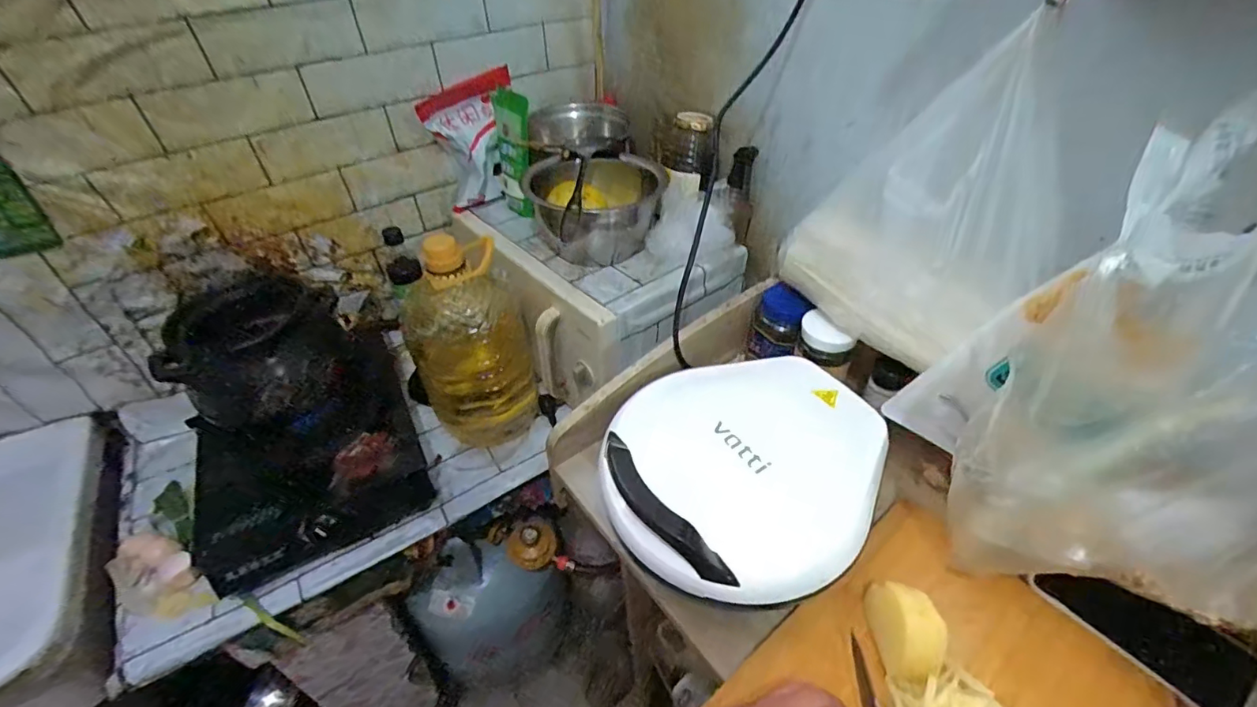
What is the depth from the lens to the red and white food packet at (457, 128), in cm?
90.7
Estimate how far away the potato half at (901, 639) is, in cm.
45.8
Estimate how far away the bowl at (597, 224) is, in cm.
81.6
